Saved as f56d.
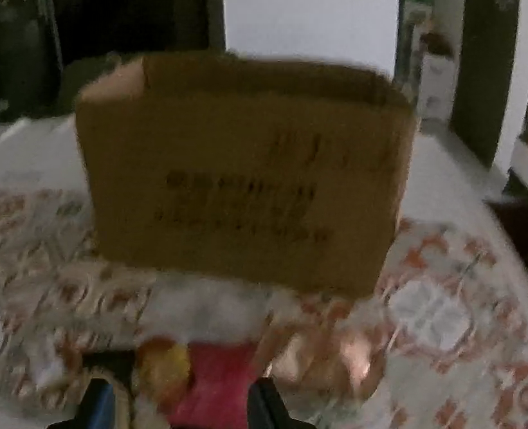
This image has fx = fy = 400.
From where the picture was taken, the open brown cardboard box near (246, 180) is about 264 millimeters away.
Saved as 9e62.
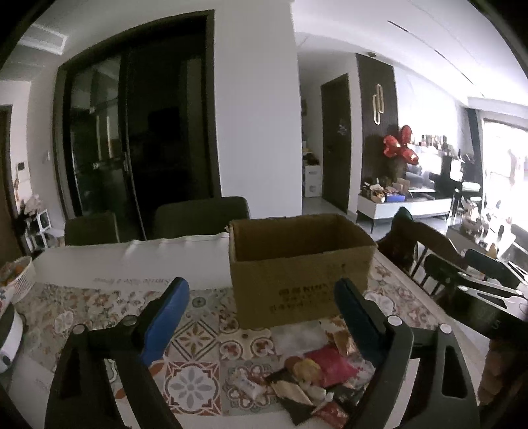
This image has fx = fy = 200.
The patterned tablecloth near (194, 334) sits 317 millimeters from the camera.
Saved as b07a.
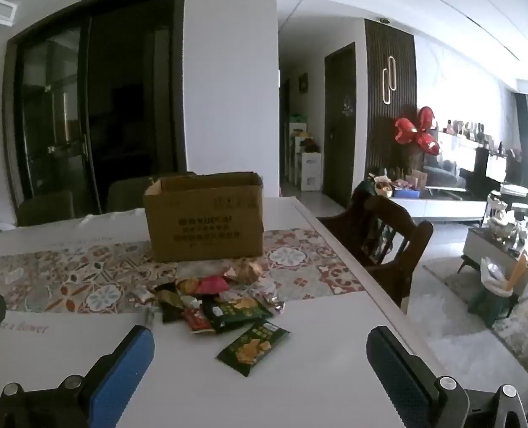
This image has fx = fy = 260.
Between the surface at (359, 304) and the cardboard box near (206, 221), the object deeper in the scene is the cardboard box near (206, 221).
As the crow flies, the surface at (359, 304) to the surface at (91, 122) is 1967 millimeters.
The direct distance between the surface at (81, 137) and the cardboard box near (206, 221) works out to 1657 millimeters.
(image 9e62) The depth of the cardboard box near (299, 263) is 275 millimeters.
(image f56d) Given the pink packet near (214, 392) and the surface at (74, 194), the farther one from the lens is the surface at (74, 194).
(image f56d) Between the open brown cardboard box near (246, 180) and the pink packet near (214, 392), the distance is 136 millimeters.
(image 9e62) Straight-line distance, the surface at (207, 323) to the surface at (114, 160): 1607 millimeters.
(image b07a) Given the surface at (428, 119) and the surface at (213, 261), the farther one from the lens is the surface at (428, 119).
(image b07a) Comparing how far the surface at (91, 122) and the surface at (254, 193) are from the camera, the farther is the surface at (91, 122).
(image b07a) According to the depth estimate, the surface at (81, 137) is 1473 millimeters from the camera.
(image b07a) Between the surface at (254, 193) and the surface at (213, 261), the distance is 164 millimeters.
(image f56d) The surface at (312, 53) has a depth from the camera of 1329 millimeters.
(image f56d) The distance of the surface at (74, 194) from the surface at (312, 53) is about 1126 millimeters.
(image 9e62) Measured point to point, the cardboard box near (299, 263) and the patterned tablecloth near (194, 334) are 229 millimeters apart.
